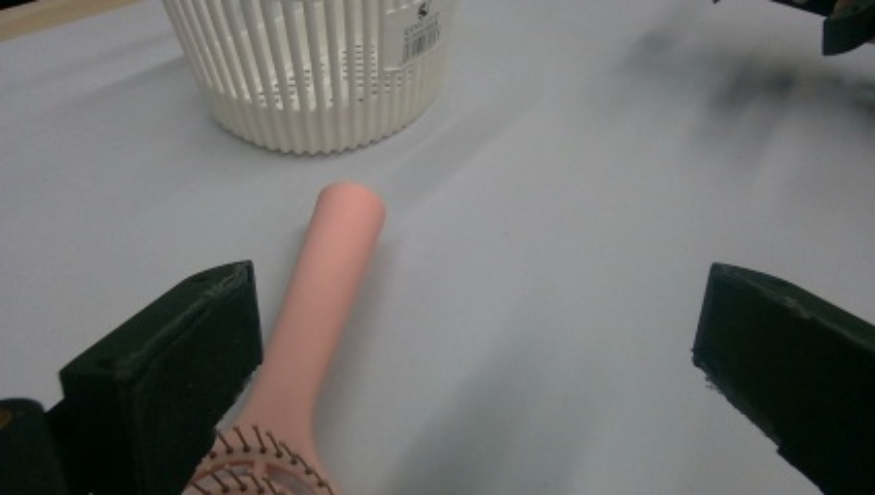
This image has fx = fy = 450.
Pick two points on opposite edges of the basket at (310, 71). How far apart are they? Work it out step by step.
Physical span ≈ 13.1 cm
Edges: (197, 77), (442, 77)
Apparent span = 442 - 197 = 245 px
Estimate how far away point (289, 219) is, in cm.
21.6
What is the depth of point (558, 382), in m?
0.178
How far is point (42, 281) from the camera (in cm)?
18.3
